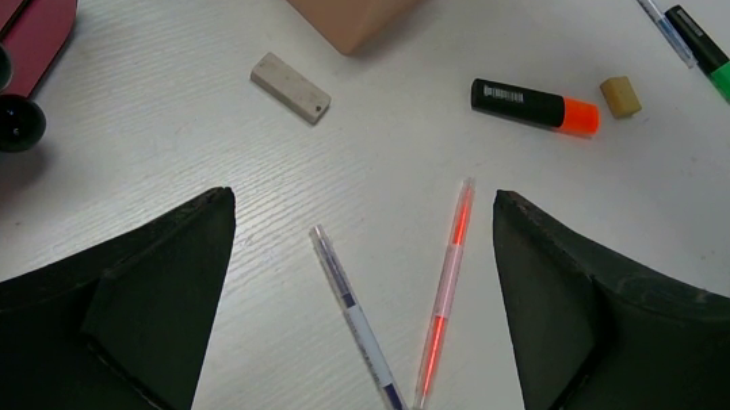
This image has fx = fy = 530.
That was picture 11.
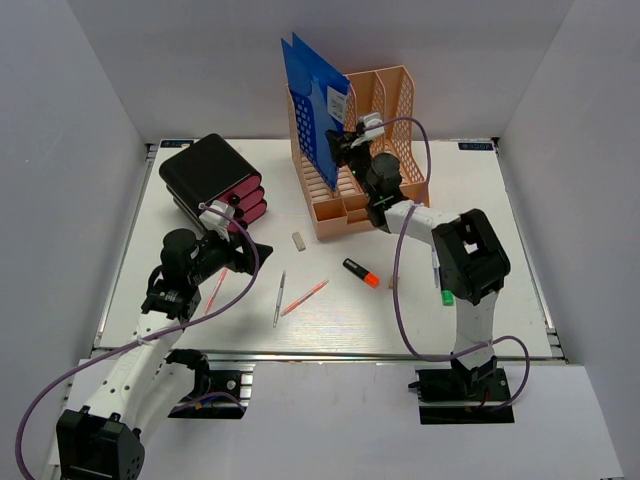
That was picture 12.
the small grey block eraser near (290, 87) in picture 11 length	56 millimetres.
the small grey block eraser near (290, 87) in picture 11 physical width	23 millimetres.
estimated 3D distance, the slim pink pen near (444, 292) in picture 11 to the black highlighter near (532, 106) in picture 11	159 millimetres.
